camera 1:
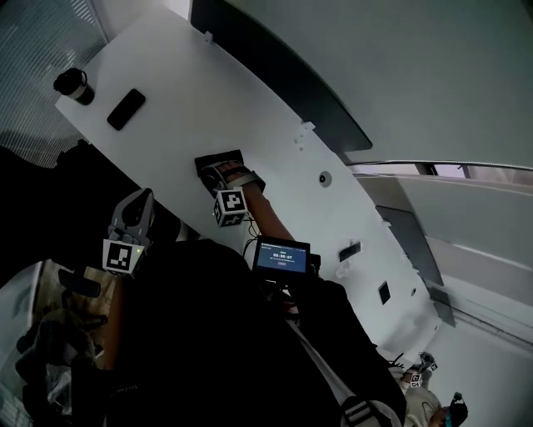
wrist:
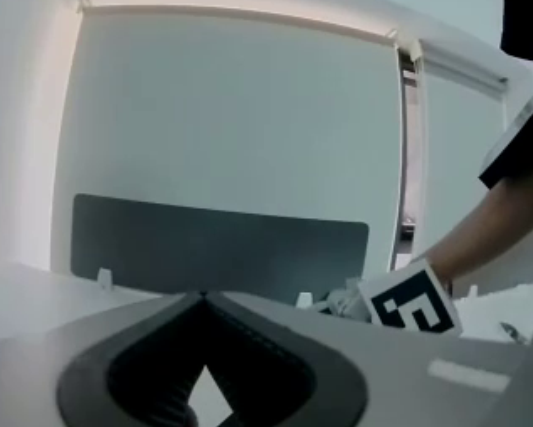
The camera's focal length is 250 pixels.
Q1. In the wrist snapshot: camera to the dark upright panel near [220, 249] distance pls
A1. 63.2 cm from the camera.

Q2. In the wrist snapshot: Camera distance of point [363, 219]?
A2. About 94.2 cm from the camera.

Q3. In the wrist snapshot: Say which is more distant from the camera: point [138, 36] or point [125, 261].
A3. Farther: point [138, 36]

